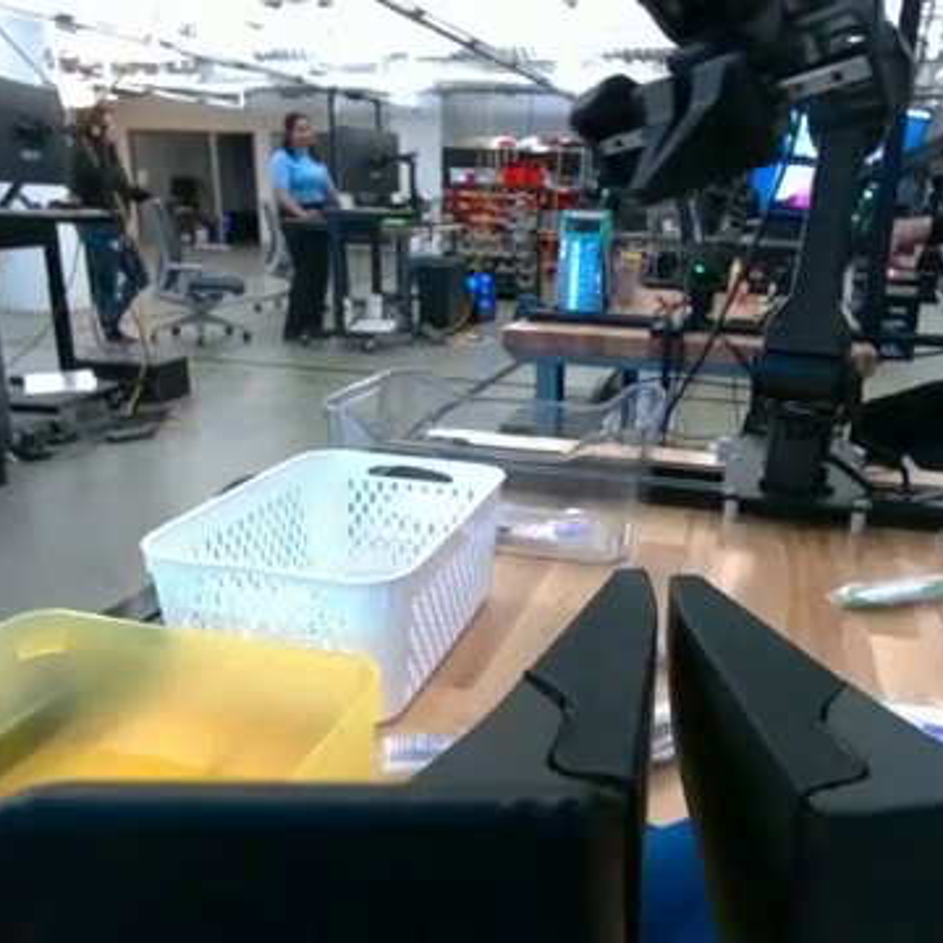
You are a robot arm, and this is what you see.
sideways and up-down fingertip shift to the yellow tray at (82, 698) - Left: 258 millimeters / down: 187 millimeters
gripper tip distance to the white basket at (307, 588) - 346 millimeters
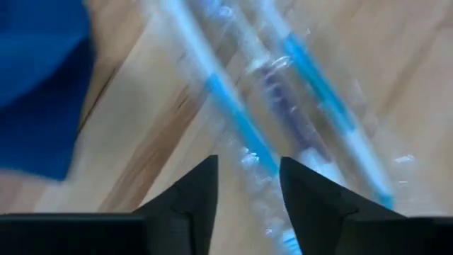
sideways and up-down fingertip shift to the toothbrush at (340, 116) - Right: 53 millimeters / up: 19 millimeters
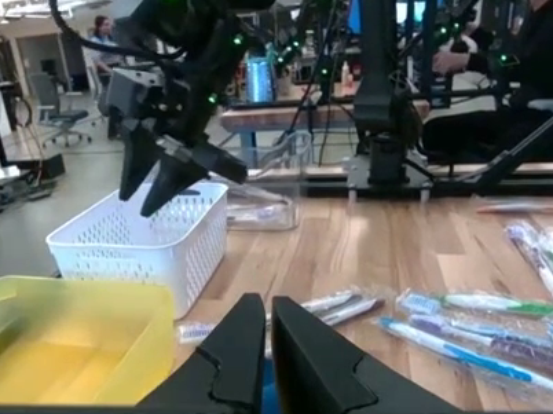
sideways and up-down fingertip shift to the toothbrush at (410, 333) - Right: 150 millimeters / down: 148 millimeters
